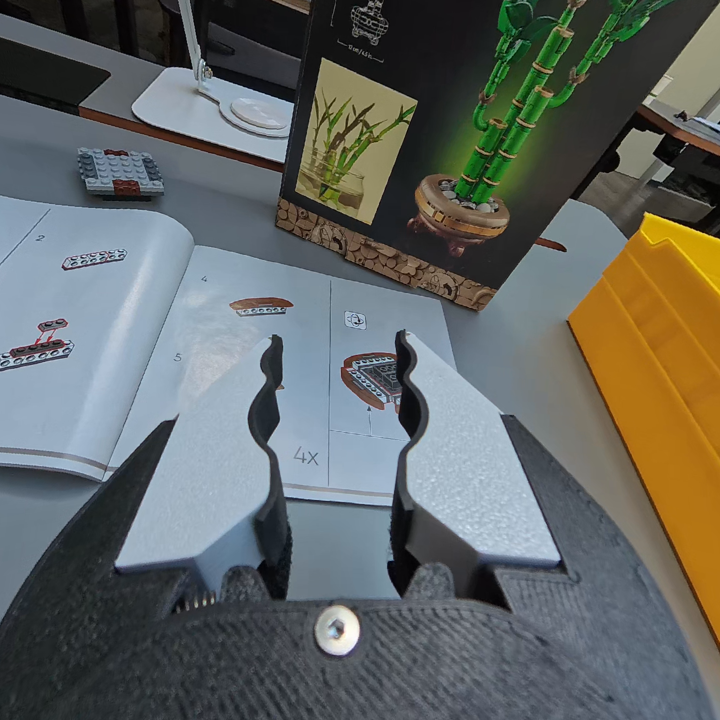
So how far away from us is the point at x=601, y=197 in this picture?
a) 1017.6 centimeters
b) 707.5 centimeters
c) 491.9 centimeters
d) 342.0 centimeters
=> d)
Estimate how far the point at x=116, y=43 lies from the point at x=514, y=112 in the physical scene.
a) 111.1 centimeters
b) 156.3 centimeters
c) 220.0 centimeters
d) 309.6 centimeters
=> d)
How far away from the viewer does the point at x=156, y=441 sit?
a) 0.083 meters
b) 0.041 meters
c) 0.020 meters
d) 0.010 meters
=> a)
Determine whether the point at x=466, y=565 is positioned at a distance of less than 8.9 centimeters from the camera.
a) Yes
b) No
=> a)
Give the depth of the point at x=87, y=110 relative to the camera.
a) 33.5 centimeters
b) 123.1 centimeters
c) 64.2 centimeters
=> a)
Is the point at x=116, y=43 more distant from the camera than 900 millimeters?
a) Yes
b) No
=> a)
